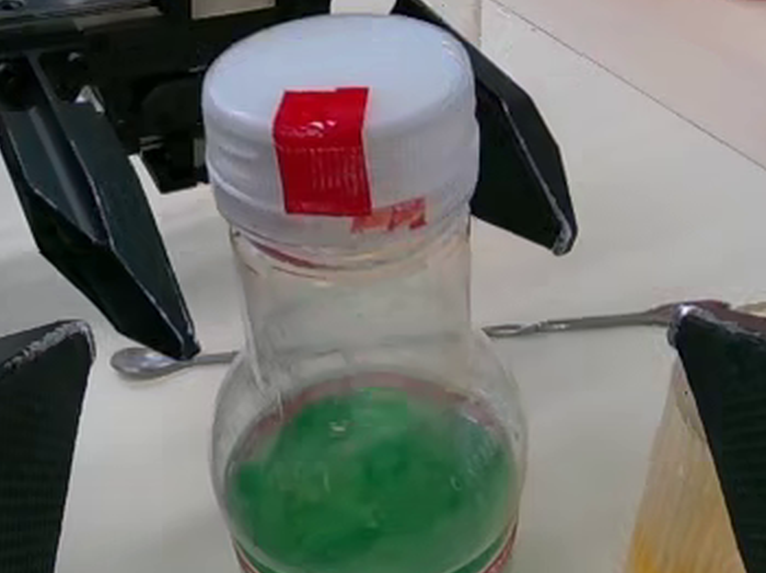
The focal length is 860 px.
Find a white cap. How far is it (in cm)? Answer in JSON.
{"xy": [338, 117], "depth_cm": 10.3}
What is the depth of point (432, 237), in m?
0.117
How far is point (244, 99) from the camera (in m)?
0.108
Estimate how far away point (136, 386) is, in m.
0.349
